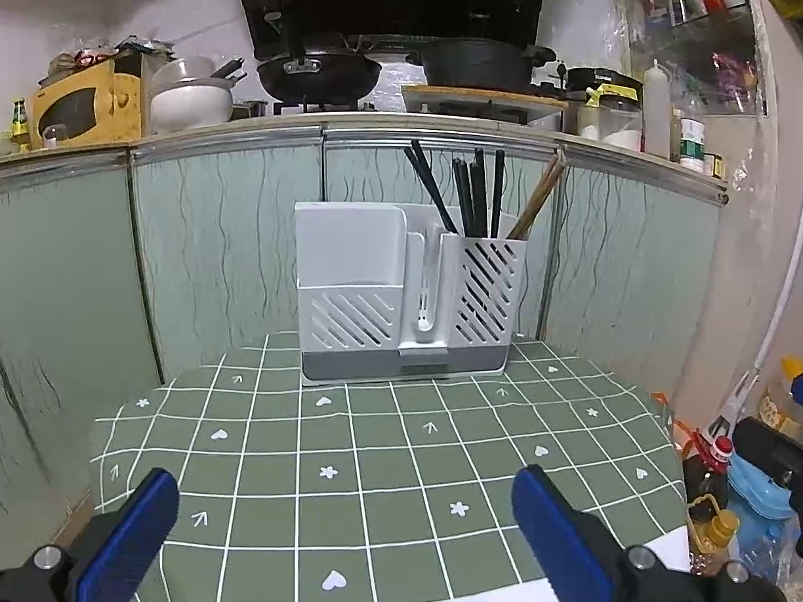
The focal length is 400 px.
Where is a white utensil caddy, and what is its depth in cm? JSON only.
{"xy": [400, 295], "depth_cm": 39.5}
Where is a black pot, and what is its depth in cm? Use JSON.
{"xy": [483, 64], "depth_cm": 71.4}
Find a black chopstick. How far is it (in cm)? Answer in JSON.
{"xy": [418, 153], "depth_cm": 35.9}
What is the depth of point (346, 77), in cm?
80.0
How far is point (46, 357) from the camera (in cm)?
60.1
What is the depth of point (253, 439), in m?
0.356
